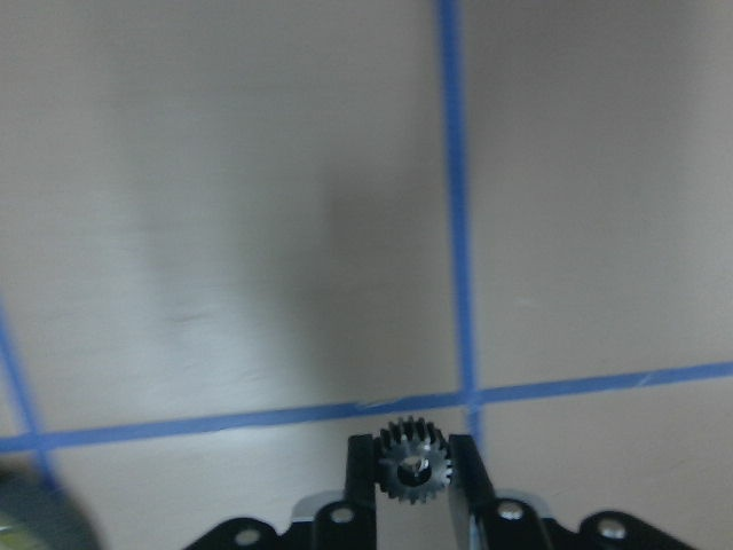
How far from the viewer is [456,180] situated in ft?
0.925

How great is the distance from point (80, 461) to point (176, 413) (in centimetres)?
6.4

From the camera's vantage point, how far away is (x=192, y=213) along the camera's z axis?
0.273m

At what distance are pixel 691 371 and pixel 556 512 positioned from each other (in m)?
0.128

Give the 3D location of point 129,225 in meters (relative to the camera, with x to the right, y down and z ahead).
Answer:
(-0.122, -0.027, 0.271)

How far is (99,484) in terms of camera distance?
312 mm

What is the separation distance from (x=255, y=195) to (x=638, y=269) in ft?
0.727

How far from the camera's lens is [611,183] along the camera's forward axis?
0.958 feet

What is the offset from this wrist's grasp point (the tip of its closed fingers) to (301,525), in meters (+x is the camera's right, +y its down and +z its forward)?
(-0.026, -0.007, -0.053)

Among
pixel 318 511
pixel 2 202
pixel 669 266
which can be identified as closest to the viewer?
pixel 318 511

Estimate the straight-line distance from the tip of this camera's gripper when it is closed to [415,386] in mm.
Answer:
157

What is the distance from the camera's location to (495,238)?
0.295 meters

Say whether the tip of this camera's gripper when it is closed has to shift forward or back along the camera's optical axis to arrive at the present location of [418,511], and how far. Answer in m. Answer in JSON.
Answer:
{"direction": "back", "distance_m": 0.026}

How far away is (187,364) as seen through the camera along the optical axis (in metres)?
0.296

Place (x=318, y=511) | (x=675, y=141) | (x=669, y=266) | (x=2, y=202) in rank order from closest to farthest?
(x=318, y=511)
(x=2, y=202)
(x=675, y=141)
(x=669, y=266)

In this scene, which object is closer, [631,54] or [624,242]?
[631,54]

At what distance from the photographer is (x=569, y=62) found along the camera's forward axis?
0.271 metres

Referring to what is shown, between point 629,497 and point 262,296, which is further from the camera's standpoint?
point 629,497

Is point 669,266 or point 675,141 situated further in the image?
point 669,266

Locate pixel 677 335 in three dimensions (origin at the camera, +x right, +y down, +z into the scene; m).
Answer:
(0.189, 0.036, 0.325)

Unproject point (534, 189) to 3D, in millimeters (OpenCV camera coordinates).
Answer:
(89, -48, 288)

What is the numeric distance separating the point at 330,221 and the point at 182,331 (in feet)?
0.332

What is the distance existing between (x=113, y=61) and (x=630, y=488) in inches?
15.69

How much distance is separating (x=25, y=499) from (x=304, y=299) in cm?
19.9

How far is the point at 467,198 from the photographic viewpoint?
28.6cm

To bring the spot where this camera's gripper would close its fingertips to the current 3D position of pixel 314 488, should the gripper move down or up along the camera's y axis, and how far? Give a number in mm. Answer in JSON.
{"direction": "down", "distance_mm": 74}

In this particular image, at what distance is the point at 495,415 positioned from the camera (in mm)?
328
